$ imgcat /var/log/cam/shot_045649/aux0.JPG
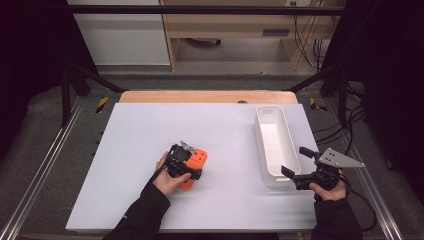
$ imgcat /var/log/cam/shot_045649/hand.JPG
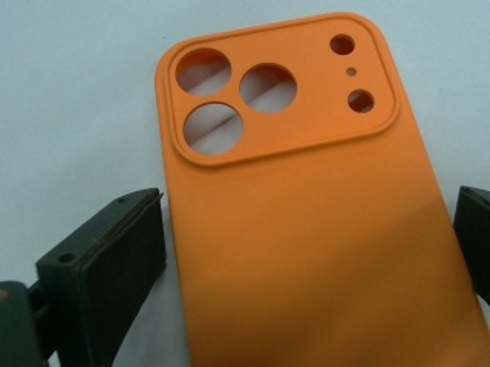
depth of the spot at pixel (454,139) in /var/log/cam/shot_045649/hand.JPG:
10.4 cm.
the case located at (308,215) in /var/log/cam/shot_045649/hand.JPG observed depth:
9.0 cm.
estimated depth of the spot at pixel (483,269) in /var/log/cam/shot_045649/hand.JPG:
7.2 cm.
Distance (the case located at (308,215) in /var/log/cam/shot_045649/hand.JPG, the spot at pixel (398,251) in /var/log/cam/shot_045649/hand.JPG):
2.6 cm.
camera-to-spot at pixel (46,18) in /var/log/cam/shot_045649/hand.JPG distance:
13.0 cm.
